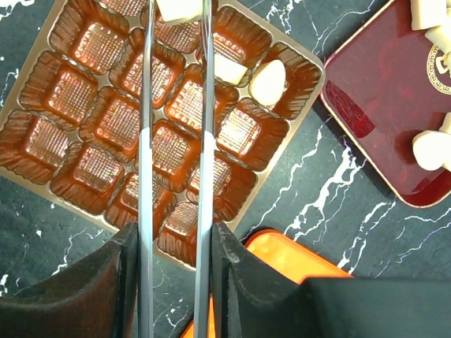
Input: Should a rope on the dark red tray at (390, 96) be pulled rightwards to centre it in the frame?
Output: no
Input: Scanning this image right to left, as in Arabic, would you reach the orange compartmented box at (63, 139) before or after the centre?
Output: after
Input: On which side should I place a label so it stays clear of the dark red tray at (390, 96), left or right?
Output: left
